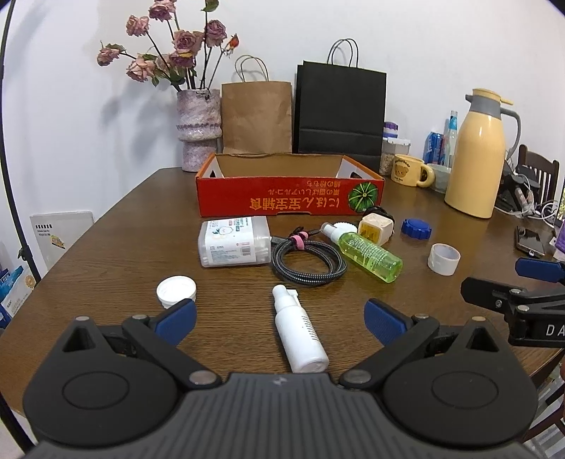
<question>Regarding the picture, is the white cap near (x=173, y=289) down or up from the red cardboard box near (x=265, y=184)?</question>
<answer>down</answer>
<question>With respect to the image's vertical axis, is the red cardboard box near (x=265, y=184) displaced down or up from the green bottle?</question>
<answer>up</answer>
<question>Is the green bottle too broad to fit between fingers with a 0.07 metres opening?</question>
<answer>no</answer>
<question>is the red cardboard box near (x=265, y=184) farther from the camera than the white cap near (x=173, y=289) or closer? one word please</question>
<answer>farther</answer>
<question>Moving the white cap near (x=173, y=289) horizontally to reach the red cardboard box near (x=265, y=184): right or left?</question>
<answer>right</answer>
